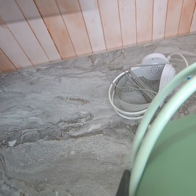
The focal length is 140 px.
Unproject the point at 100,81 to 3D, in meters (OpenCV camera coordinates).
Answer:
(0.015, -0.056, 0.534)

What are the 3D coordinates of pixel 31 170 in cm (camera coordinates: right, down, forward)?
(-15.5, 16.8, 40.9)

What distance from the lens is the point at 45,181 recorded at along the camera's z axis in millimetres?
383

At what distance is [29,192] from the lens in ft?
1.241

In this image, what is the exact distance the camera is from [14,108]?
21.66 inches

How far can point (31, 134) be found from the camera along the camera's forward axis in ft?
1.546

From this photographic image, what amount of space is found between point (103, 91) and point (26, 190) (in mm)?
308

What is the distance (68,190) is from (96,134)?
133 millimetres

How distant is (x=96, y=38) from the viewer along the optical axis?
0.631 metres

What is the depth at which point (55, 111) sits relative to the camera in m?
0.500

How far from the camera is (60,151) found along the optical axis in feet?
1.367

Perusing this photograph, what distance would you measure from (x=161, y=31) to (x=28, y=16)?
53.2 centimetres

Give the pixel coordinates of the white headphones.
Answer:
(154, 68)

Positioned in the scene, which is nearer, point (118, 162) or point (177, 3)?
point (118, 162)

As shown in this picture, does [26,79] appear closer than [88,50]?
Yes

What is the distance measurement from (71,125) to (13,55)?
401 millimetres

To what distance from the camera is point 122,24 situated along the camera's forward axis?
1.945 ft

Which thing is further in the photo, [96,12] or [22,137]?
[96,12]
